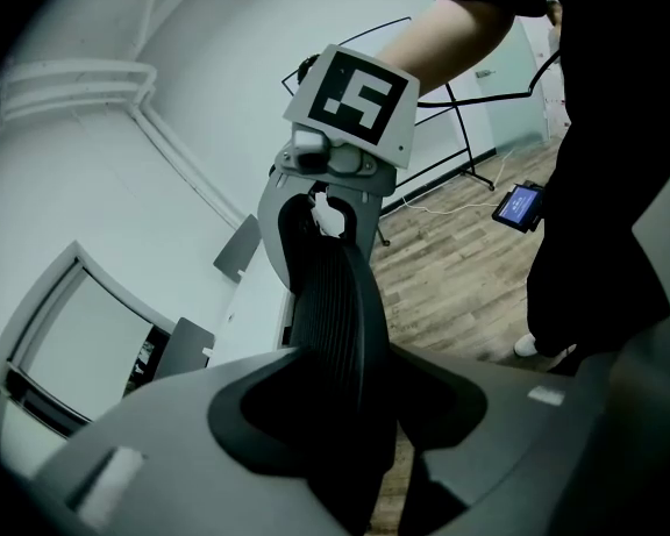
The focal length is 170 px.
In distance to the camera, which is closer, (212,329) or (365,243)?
(365,243)

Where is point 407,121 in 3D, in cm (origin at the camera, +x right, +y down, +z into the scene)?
(5.0, -10.4, 9.5)

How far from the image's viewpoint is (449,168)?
5.515 ft

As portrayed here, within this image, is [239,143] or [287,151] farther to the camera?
[239,143]

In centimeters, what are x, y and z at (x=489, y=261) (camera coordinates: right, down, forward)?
(110.8, -4.2, 100.9)

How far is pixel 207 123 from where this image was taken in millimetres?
1235

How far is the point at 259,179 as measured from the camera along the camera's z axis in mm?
1684

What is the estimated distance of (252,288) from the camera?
1088 mm

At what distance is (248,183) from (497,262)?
237.4 centimetres

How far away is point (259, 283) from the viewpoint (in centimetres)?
107.6

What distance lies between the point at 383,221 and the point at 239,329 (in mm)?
1859

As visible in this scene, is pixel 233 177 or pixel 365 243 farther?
pixel 233 177

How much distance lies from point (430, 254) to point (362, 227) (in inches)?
57.51

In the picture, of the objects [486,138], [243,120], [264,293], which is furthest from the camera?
[486,138]

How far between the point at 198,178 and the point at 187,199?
0.30m

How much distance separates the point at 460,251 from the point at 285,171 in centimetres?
149.4

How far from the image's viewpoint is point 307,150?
0.11m

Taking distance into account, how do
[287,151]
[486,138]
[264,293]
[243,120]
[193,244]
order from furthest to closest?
[486,138]
[243,120]
[193,244]
[264,293]
[287,151]

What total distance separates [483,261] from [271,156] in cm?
210.5

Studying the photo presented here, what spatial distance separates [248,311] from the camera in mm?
940

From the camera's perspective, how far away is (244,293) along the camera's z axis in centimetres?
112.8

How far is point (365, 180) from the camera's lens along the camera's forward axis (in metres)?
0.14

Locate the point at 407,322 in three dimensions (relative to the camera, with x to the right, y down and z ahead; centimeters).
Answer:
(51.0, 39.2, 116.0)
